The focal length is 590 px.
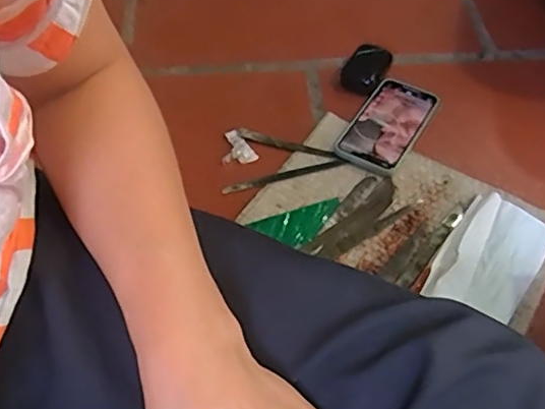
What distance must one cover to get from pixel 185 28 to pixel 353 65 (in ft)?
0.95

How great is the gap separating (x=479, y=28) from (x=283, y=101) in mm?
331

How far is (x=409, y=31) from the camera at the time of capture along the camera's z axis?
0.86 meters

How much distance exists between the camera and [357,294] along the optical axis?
1.041 ft

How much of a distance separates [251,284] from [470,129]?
0.51 m

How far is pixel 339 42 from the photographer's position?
2.896ft

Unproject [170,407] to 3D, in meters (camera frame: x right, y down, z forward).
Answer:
(-0.045, 0.089, 0.263)

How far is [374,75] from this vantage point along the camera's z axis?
76.6 cm

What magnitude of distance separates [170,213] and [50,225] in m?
0.08

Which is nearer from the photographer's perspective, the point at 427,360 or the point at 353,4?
the point at 427,360

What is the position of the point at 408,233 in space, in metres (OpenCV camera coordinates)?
(0.146, 0.031, 0.640)

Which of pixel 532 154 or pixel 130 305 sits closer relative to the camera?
pixel 130 305

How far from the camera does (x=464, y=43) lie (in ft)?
2.76

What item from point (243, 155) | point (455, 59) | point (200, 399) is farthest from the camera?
point (455, 59)

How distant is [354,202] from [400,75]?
8.76 inches

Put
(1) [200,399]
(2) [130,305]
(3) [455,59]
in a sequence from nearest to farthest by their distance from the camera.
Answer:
1. (1) [200,399]
2. (2) [130,305]
3. (3) [455,59]

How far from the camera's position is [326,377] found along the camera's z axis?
29.1 centimetres

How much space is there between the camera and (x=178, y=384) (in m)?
0.26

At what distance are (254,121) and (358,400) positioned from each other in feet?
1.62

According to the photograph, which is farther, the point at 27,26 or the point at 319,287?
the point at 319,287

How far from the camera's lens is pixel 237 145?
71.6 centimetres

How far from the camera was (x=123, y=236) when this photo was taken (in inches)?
11.80

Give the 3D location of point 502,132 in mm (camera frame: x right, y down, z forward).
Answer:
(287, -89, 739)
